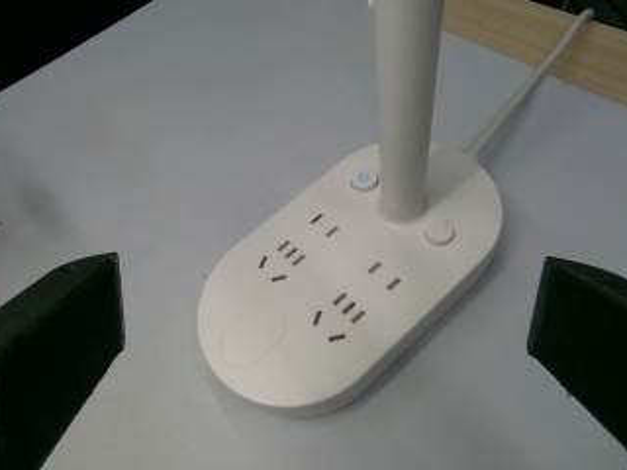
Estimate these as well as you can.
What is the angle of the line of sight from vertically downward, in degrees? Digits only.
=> 33
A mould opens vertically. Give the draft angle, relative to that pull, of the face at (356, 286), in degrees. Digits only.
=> 90
